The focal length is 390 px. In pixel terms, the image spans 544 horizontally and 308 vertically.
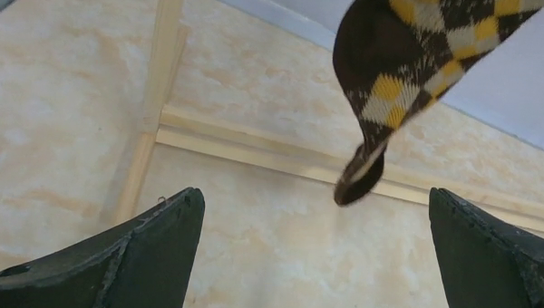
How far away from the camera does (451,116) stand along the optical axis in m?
0.546

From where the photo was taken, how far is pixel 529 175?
52.9cm

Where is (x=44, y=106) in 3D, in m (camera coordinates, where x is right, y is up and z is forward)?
(-0.193, 0.041, 0.355)

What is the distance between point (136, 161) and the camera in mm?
335

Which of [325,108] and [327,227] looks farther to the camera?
[325,108]

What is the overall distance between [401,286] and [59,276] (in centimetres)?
34.5

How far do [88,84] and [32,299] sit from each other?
353 mm

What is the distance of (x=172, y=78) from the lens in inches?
16.14

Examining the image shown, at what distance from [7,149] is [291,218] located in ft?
0.771

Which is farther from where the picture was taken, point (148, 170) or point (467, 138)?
point (467, 138)

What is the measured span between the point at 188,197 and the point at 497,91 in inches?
22.42

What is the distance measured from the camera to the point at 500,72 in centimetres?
53.5

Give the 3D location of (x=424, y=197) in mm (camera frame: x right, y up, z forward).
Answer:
(169, -49, 418)

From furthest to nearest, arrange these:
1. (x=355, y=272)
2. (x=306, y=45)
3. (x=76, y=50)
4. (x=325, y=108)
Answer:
(x=306, y=45) > (x=325, y=108) > (x=76, y=50) > (x=355, y=272)

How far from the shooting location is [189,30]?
0.470m

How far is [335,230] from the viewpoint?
37.4 cm

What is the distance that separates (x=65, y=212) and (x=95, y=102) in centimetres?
11.0

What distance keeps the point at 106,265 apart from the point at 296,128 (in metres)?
0.357

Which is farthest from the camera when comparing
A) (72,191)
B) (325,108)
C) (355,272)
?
(325,108)

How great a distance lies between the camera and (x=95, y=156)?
0.343 meters

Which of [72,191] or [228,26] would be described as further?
[228,26]

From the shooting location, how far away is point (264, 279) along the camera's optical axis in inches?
12.85

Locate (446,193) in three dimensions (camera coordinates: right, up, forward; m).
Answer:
(0.059, -0.013, 0.128)
